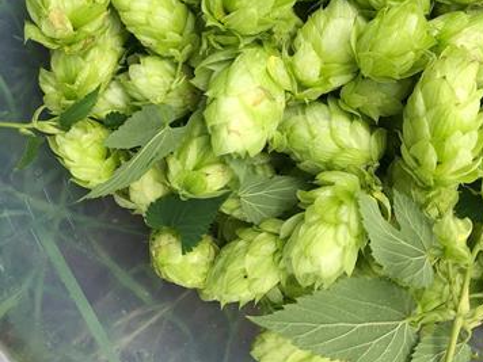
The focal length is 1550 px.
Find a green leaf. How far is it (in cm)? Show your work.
Pixel: (352, 324)
Opposite edges: (251, 317), (415, 331)
Size in pixels = √((415 - 251)² + (331 - 317)²) = 165 px
Real size ≈ 4.7 cm
Distance from the camera = focal length · real size / size in pixels = 1550 · 4.7 / 165 = 44.2 cm
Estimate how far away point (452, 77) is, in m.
0.429
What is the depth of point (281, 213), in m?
0.466
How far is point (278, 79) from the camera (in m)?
0.440
